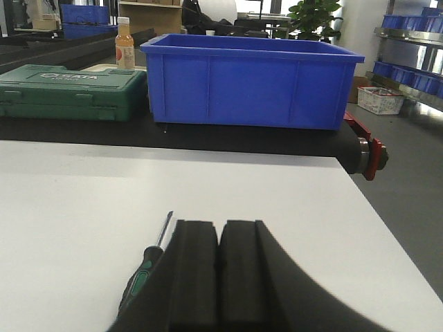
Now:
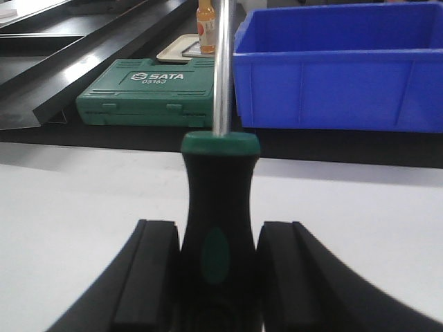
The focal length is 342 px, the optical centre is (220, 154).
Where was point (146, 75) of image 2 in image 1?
[57, 74]
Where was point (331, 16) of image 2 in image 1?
[237, 44]
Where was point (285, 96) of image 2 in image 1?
[195, 90]
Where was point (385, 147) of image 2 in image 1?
[282, 140]
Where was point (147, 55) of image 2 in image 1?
hidden
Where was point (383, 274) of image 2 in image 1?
[278, 221]
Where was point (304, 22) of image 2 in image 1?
[214, 47]
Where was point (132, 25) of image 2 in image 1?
[48, 54]
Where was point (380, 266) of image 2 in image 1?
[276, 216]
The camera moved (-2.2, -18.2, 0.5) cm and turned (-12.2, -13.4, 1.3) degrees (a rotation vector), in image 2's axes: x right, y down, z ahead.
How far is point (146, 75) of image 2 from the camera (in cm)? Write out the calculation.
Same point in image 1: (57, 74)
Lens distortion: small
Without the rotation = (57, 74) rotated by (12.2, 13.4, -1.3) degrees = (137, 5)
Shift in y = 5 - 75 = -70 px
Pixels from centre = 5 - 154 = -149 px
Depth = (focal length * move down - pixels from centre * move ahead) / shift = (342 * (-18.2) - (-149) * 0.5) / (-70) = (-6224.4 - (-74.5)) / (-70) = -6149.9 / (-70) = 87.9 cm
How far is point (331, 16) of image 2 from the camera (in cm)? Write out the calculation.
Same point in image 1: (237, 44)
Lens distortion: small
Without the rotation = (237, 44) rotated by (12.2, 13.4, -1.3) degrees = (322, -52)
Shift in y = -52 - 16 = -68 px
Pixels from centre = -52 - 154 = -206 px
Depth = (focal length * move down - pixels from centre * move ahead) / shift = (342 * (-18.2) - (-206) * 0.5) / (-68) = (-6224.4 - (-103)) / (-68) = -6121.4 / (-68) = 90.0 cm
